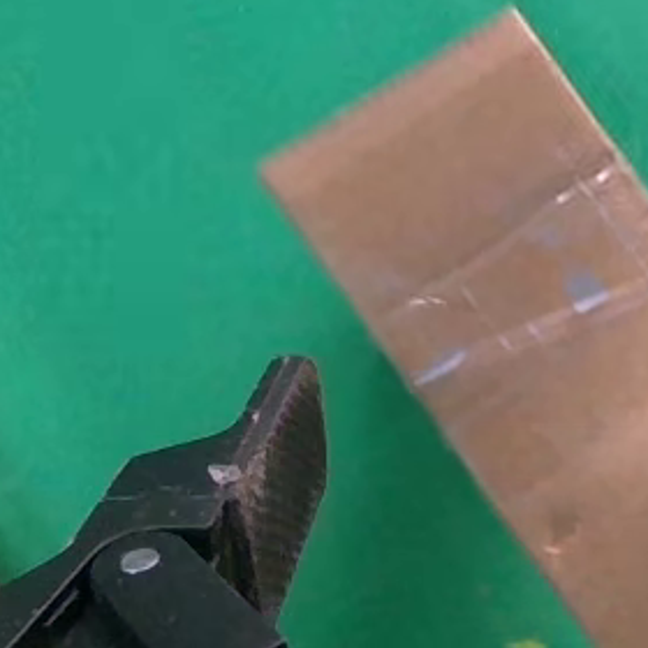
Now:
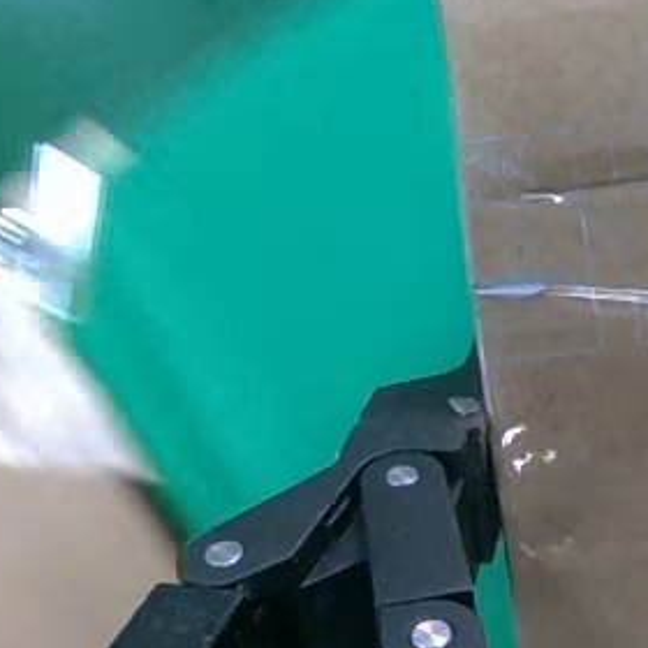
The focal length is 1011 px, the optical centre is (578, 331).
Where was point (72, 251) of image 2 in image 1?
out of view
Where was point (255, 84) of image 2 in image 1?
out of view
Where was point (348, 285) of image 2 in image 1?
[91, 131]
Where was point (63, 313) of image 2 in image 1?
out of view
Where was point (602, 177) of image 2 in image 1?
moved
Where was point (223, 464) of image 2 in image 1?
out of view
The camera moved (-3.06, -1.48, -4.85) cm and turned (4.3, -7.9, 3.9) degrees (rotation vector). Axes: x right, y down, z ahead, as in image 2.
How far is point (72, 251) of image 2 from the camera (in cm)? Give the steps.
Match in image 1: out of view, so can't triangulate
Estimated depth ≈ 45.8 cm
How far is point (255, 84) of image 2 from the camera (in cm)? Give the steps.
Match in image 1: out of view, so can't triangulate
Estimated depth ≈ 47.0 cm
